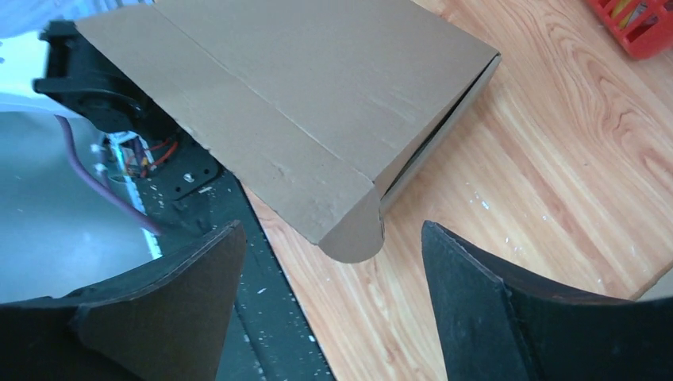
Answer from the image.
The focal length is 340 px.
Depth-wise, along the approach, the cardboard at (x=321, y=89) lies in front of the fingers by 15 centimetres.
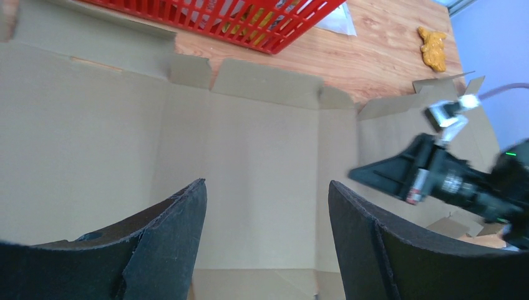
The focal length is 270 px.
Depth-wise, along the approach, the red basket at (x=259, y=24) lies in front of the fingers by 31 centimetres.
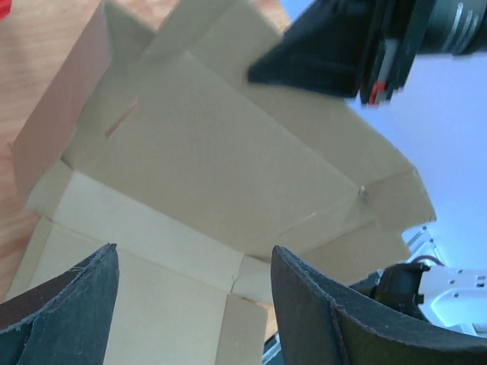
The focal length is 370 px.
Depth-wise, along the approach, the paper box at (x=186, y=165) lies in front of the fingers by 20 centimetres.
